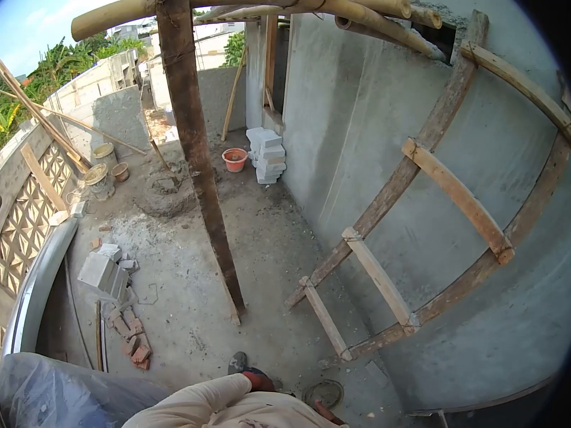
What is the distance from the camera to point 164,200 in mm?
2001

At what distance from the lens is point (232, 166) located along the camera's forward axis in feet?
8.214

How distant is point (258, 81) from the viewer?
236.7cm

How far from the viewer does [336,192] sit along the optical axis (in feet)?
5.127

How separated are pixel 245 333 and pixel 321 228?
3.516 ft

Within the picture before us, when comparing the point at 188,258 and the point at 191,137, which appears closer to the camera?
the point at 191,137

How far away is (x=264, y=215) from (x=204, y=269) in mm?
786

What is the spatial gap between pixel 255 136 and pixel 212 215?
74.07 inches

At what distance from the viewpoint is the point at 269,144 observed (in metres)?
2.130

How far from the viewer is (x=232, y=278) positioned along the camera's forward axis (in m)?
0.903

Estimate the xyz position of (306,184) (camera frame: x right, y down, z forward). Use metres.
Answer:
(0.192, -0.264, 1.964)

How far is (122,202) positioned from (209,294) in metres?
1.620

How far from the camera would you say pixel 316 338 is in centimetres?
141.0

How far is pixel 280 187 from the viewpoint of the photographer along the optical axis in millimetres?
2365

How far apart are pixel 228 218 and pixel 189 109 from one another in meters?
1.744

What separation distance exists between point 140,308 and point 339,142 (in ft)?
6.296

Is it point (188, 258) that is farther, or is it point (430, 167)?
point (188, 258)

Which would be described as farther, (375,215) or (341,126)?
(341,126)

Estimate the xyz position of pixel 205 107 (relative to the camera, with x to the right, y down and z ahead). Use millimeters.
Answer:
(-1096, -1543, 2728)

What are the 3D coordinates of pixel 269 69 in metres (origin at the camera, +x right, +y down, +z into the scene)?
(-0.127, -1.622, 2.071)

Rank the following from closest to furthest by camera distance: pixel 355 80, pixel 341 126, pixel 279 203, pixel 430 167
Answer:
pixel 430 167, pixel 355 80, pixel 341 126, pixel 279 203

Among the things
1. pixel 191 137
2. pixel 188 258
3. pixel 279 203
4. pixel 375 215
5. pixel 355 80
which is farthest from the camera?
pixel 279 203

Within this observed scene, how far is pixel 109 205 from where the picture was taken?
205.3 cm
